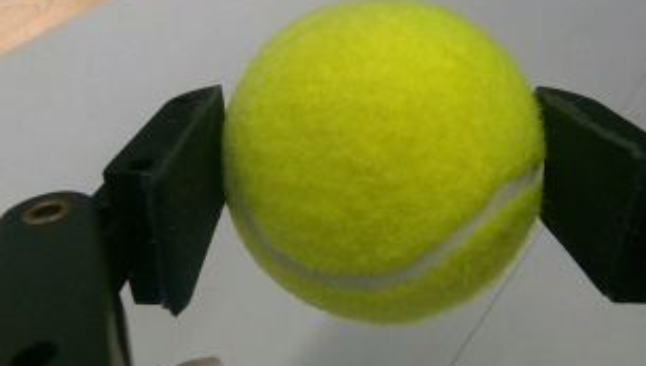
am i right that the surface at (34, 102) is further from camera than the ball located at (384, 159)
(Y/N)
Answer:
Y
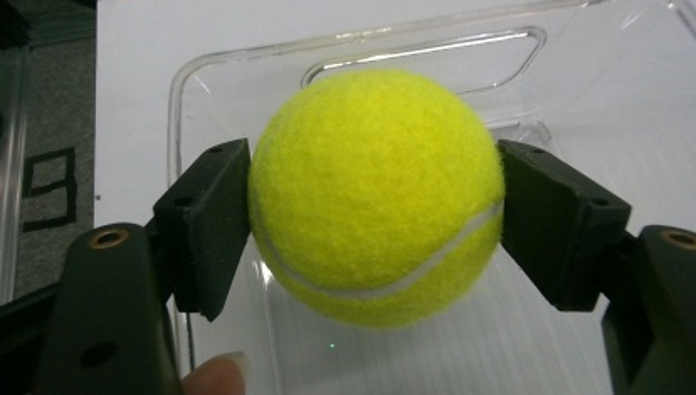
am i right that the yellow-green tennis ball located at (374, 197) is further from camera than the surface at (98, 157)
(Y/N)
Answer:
N
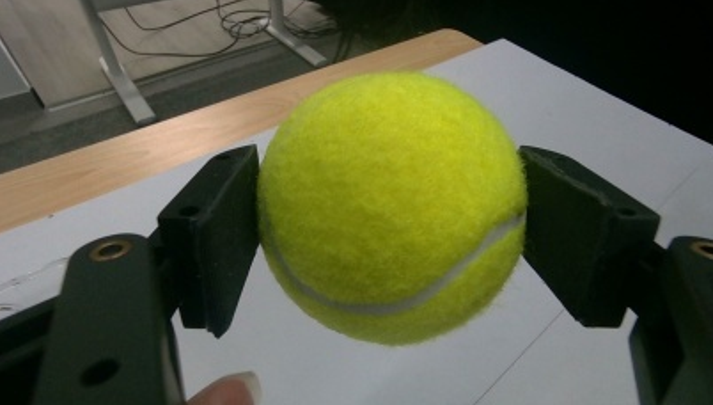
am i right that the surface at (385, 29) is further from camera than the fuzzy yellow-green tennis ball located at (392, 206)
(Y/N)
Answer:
Y
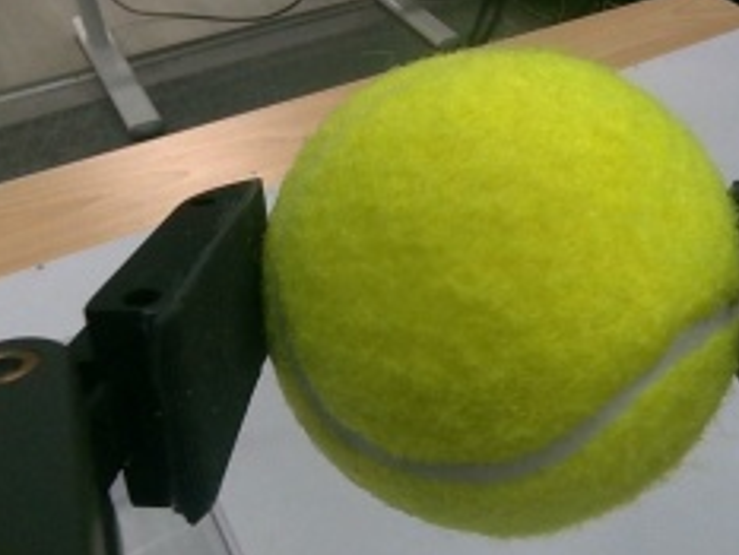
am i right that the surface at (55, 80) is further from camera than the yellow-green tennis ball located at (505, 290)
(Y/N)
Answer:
Y
